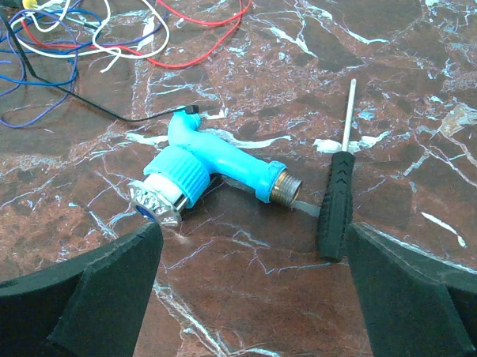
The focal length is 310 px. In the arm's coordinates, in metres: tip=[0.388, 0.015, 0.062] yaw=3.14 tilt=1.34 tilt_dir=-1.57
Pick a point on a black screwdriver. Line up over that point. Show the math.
Black screwdriver: at (336, 209)
Spot straight below the gripper: (250, 257)
Offset right in the image: about 0.053 m
Offset up in the image: about 0.023 m
Image right, in the arm's axes = (cos(yaw), sin(yaw)) = (cos(3.14), sin(3.14)) = (-1.000, 0.002)
Image up, in the arm's axes = (-sin(yaw), cos(yaw)) = (-0.002, -1.000)
Move = offset right * image right + offset up * image up = 0.053 * (-1.000, 0.002) + 0.023 * (-0.002, -1.000) = (-0.053, -0.023) m
Target = tip + move = (0.388, 0.015) + (-0.053, -0.023) = (0.335, -0.008) m
Distance to move = sqrt((-0.053)^2 + (-0.023)^2) = 0.058 m
Already lined up (within 0.02 m)? 0.058 >= 0.02, so no
